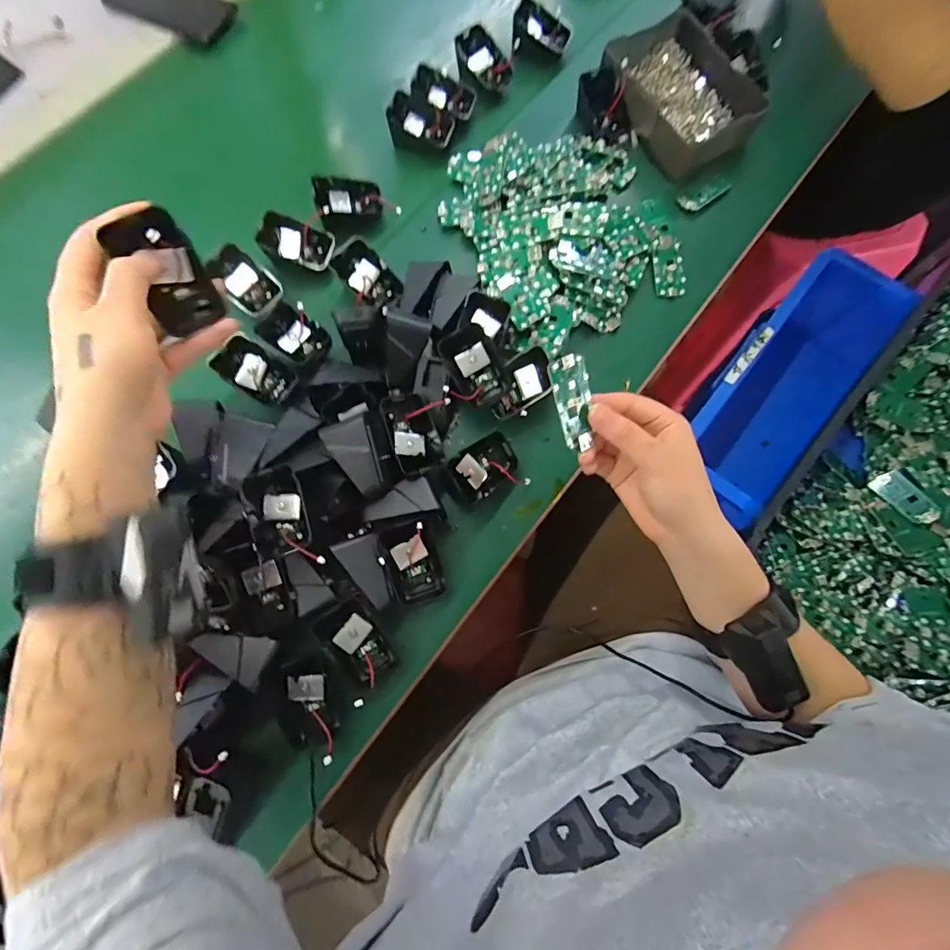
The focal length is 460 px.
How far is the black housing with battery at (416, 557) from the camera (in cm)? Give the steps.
Opposite edges: (397, 525), (423, 600)
Real size ~ 6.6 cm
Size in the image = sqrt((423 - 397)**2 + (600 - 525)**2) = 79 px
Depth = focal length * real size / size in the image = 460 * 6.6 / 79 = 38.4 cm
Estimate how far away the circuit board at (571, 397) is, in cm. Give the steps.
Opposite edges: (566, 354), (582, 453)
Real size ~ 6.8 cm
Size in the image = sqrt((582 - 566)**2 + (453 - 354)**2) = 100 px
Depth = focal length * real size / size in the image = 460 * 6.8 / 100 = 31.3 cm
